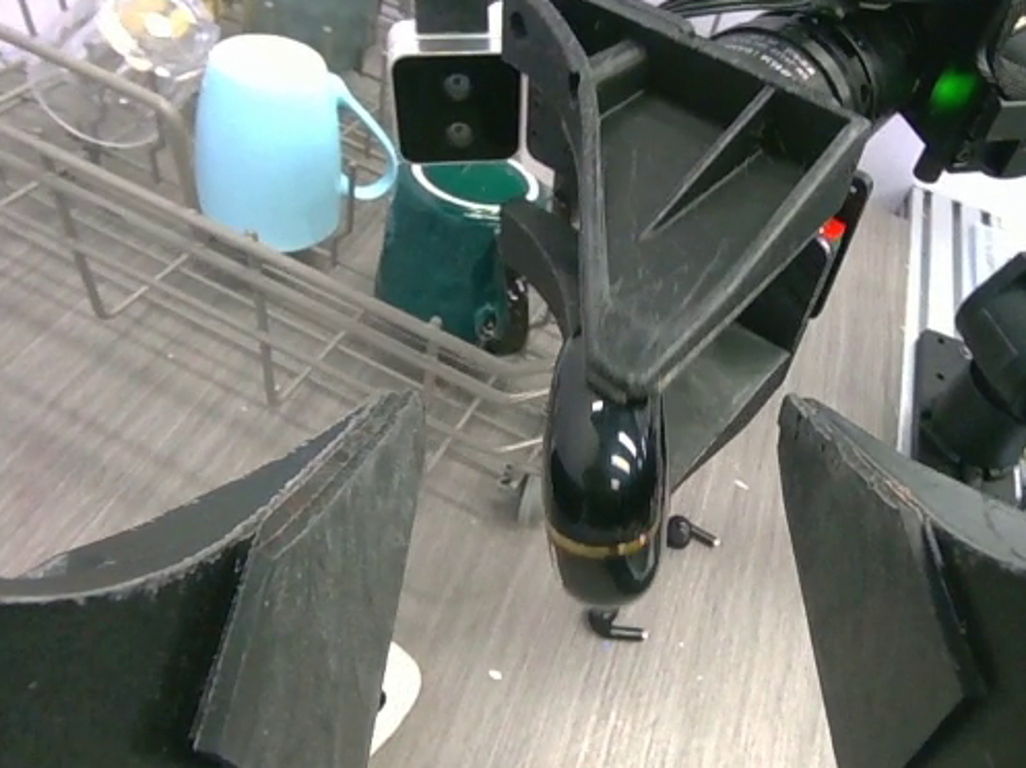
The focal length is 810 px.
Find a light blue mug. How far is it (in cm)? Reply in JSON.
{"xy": [271, 178], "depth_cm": 45.0}
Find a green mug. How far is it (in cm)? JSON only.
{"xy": [440, 265], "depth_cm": 42.9}
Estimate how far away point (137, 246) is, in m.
0.47
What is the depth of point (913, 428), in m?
0.56
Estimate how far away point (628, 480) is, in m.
0.14
